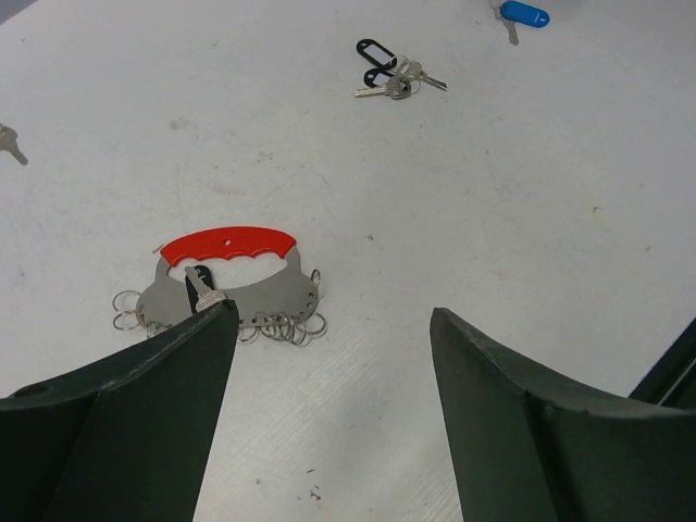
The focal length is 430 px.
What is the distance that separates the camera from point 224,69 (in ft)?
1.417

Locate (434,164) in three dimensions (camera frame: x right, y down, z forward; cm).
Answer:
(7.9, -9.0, 38.0)

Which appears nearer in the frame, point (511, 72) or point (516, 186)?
point (516, 186)

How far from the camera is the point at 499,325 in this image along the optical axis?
1.086 feet

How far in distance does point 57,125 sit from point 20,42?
12.9cm

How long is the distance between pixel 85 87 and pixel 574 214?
1.606 ft

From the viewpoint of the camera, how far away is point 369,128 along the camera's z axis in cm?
39.7

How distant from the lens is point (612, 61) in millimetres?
401

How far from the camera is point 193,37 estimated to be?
44.9 cm

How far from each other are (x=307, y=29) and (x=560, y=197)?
0.301 m

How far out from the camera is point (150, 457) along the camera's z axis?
8.8 cm

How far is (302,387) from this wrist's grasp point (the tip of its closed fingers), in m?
0.195

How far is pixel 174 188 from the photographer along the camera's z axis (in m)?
0.392

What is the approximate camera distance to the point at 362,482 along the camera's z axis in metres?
0.303

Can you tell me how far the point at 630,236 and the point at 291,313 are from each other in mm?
282

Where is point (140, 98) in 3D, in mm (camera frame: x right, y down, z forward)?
(-207, -169, 428)

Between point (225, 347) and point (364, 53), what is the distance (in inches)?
14.68

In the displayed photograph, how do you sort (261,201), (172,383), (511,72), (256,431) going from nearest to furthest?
(172,383)
(256,431)
(261,201)
(511,72)

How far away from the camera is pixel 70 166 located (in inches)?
16.07

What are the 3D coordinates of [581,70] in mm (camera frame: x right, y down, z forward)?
(223, -185, 400)

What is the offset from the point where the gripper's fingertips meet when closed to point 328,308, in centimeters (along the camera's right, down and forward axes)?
(-0.9, 1.7, 19.6)

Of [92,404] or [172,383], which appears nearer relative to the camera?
[92,404]

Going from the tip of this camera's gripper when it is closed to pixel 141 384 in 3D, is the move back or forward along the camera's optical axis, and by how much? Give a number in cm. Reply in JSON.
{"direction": "back", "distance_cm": 6.6}

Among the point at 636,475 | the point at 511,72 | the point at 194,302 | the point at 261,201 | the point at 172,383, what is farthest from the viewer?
the point at 511,72

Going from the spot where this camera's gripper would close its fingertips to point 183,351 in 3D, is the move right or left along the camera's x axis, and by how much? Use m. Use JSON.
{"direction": "left", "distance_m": 0.035}

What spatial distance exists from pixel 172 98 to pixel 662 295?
18.56 inches

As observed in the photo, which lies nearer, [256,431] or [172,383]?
[172,383]
